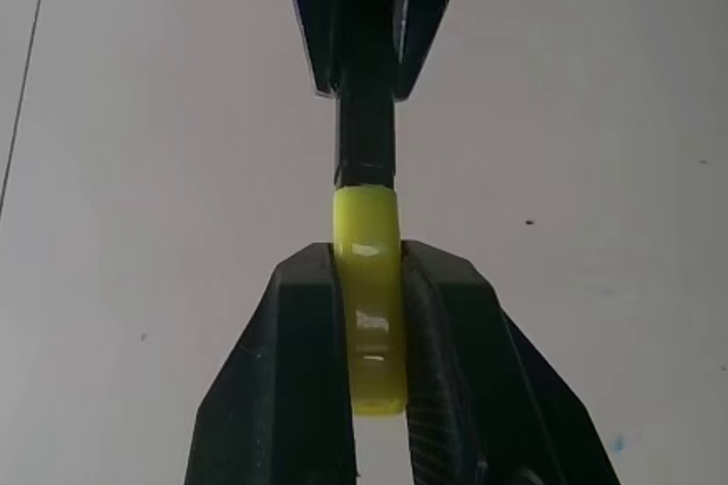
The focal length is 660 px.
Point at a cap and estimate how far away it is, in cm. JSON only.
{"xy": [371, 296], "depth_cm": 9.2}
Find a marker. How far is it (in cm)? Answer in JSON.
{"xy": [364, 128], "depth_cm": 10.4}
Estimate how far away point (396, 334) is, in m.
0.090
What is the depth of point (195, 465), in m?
0.062
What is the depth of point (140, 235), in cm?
24.5
